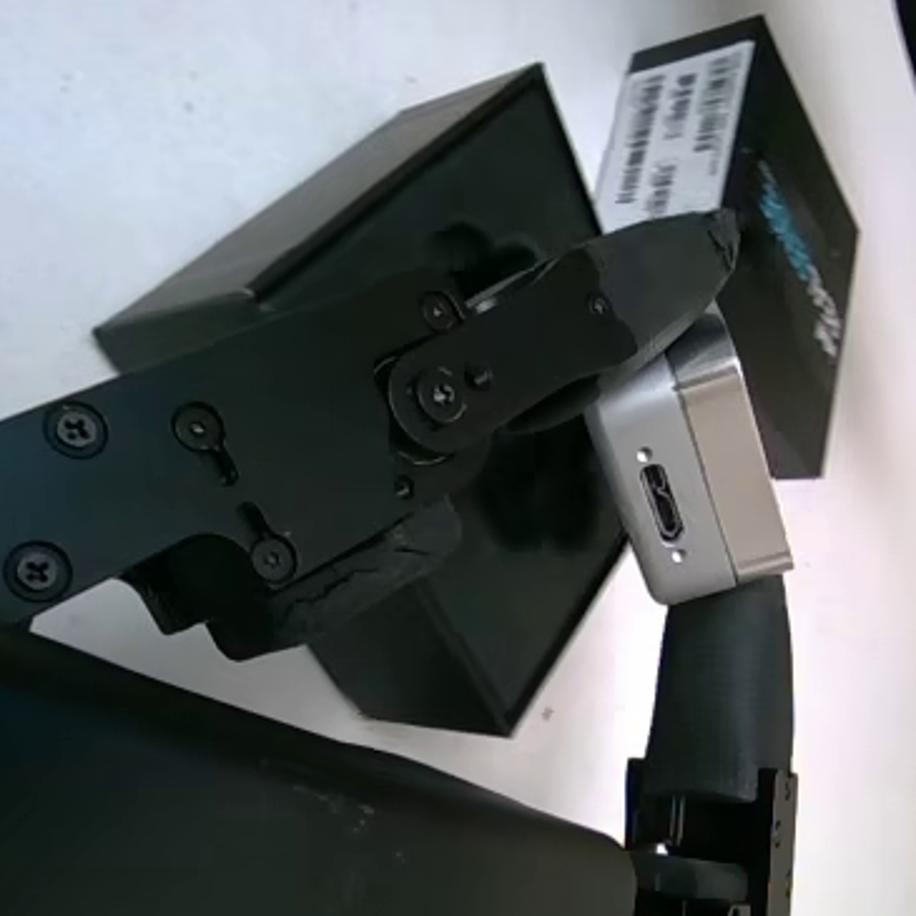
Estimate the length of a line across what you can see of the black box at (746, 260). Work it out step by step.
Physical size ≈ 12.4 cm
Edges: (651, 50), (828, 442)
Apparent size = √((828 - 651)² + (442 - 50)²) = 430 px
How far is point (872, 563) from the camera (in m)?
0.493
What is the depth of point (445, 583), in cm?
16.4
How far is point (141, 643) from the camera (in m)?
0.160
